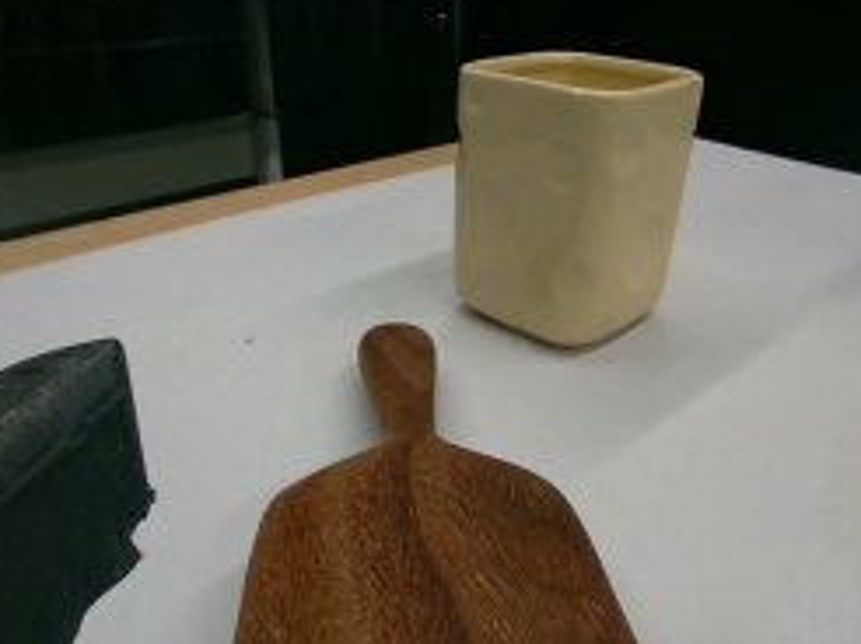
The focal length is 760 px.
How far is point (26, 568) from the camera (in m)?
0.07
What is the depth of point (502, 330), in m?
0.35
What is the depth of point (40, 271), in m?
0.39
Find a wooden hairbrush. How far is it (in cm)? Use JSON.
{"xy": [453, 621], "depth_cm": 14.4}
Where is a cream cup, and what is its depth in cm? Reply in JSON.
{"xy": [575, 194], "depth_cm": 29.2}
